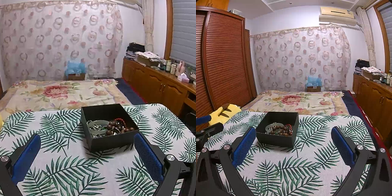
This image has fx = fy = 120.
- is the wooden cabinet located at column 163, row 84 behind the floral blanket located at column 59, row 93 depth-wise
A) No B) Yes
- B) Yes
- Quick one: depth of the leaf-print table located at column 69, row 176?
A) 38 centimeters B) 72 centimeters C) 20 centimeters
- C) 20 centimeters
- Where along the depth axis is the black open box located at column 113, row 142, counting from the camera?
A) 41 centimeters B) 17 centimeters C) 27 centimeters
- C) 27 centimeters
- the depth at pixel column 121, row 168?
A) 14 centimeters B) 23 centimeters
- B) 23 centimeters
- Depth estimate for pixel column 44, row 119, please.
A) 16 centimeters B) 35 centimeters C) 7 centimeters
- B) 35 centimeters
